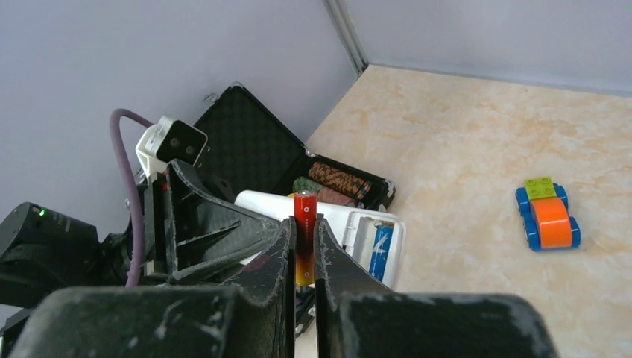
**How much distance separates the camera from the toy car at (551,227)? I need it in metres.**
Maybe 0.392 metres.

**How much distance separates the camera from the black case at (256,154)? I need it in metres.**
Maybe 0.646 metres.

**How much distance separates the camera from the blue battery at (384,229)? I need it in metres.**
Maybe 0.189 metres.

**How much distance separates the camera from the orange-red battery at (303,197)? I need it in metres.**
Maybe 0.137 metres.

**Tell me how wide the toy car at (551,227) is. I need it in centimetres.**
5.6 centimetres

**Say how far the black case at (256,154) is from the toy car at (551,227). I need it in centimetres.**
Straight line: 49.5 centimetres.

